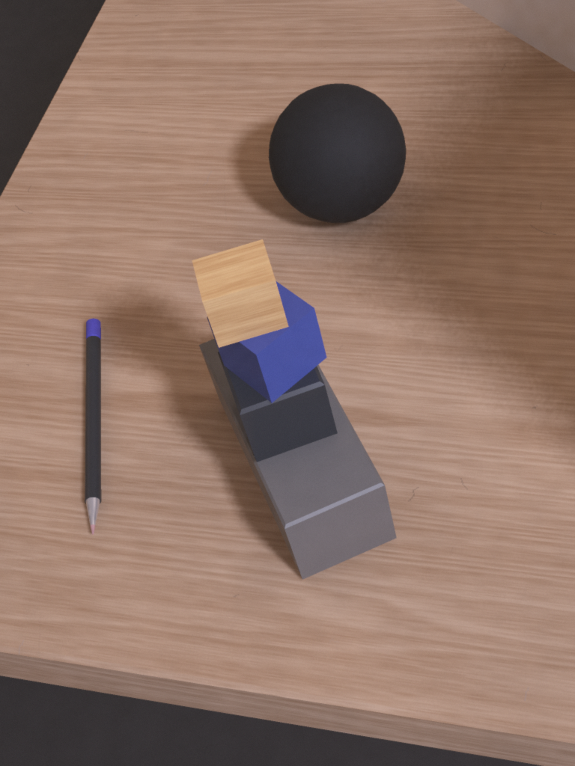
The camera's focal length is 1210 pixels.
Comparing how far the ball at <337, 152> and the block at <239, 293> are from the camera, the farther is the ball.
In camera coordinates, the point at <344, 613> has a depth of 19 inches.
When the pen at <93, 420> and the point at <292, 500> are compared by distance to the camera, the closer is the point at <292, 500>.
The segment joining the ball at <337, 152> and the block at <239, 293> has a length of 7 inches.
When the point at <93, 714> and the point at <191, 429> are compared by camera distance, the farther is the point at <93, 714>.
The camera sees the point at <345, 526> at a depth of 18 inches.
From where the picture was taken, the point at <287, 369> is about 17 inches away.
